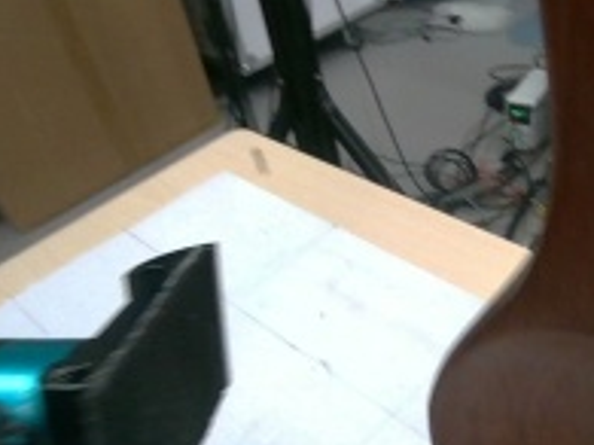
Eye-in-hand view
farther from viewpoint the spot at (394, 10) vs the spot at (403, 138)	The spot at (394, 10).
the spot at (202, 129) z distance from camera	7.7 feet.
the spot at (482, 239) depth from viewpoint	2.0 feet.
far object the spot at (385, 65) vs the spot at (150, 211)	The spot at (385, 65).
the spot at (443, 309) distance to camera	1.8 feet.
